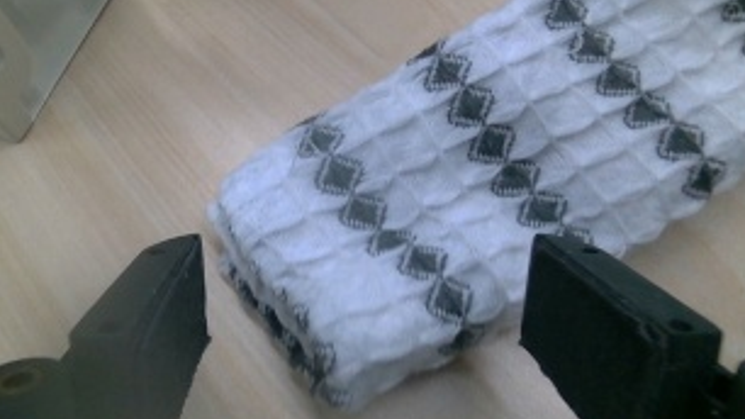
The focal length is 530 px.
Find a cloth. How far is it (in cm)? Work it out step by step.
Position in the image: (590, 110)
Opposite edges: (474, 22), (620, 252)
Span in the image = sqrt((620 - 474)^2 + (252 - 22)^2) = 272 px
Actual span ≈ 6.7 cm
Depth = focal length * actual span / span in the image = 530 * 6.7 / 272 = 13.1 cm
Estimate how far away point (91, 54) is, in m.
0.180
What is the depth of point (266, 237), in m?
0.122
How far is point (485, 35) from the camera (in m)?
0.134
